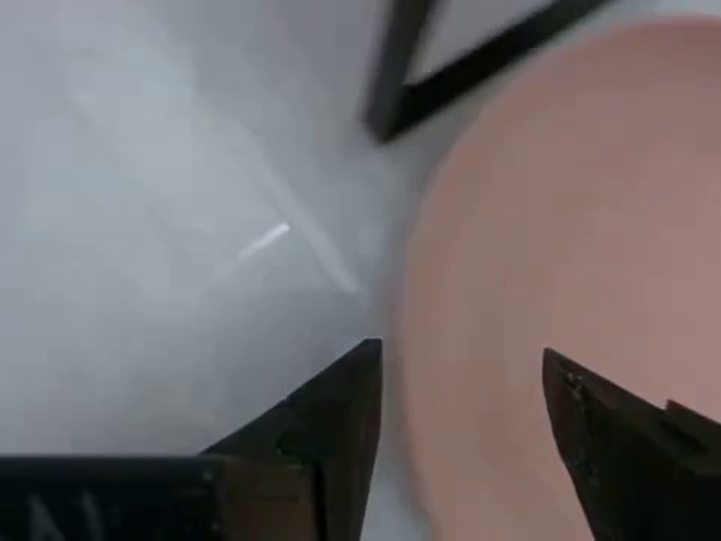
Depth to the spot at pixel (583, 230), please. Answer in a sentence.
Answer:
The depth of the spot at pixel (583, 230) is 0.144 m.
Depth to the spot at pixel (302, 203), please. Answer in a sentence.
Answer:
The depth of the spot at pixel (302, 203) is 0.140 m.
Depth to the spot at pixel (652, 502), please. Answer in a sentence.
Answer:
The depth of the spot at pixel (652, 502) is 0.061 m.
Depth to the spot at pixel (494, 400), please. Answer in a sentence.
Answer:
The depth of the spot at pixel (494, 400) is 0.135 m.
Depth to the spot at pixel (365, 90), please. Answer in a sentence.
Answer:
The depth of the spot at pixel (365, 90) is 0.146 m.
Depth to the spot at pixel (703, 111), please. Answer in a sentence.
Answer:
The depth of the spot at pixel (703, 111) is 0.150 m.
